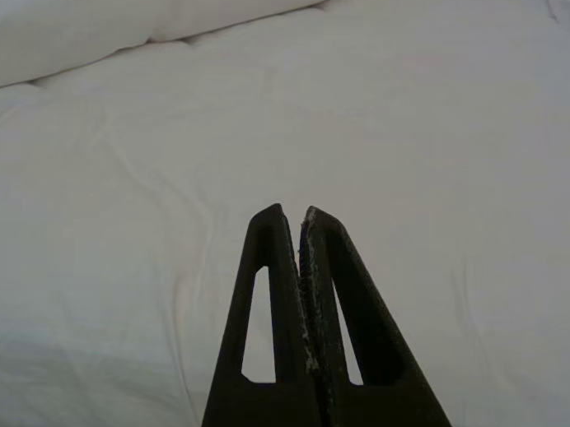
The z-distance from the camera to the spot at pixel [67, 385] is 0.34 m.
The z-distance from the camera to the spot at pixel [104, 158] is 0.46 m.
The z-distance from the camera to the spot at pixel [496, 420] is 0.31 m.
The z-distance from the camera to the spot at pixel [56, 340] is 0.34 m.
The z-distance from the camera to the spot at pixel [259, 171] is 0.45 m.
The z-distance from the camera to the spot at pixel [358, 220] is 0.41 m.
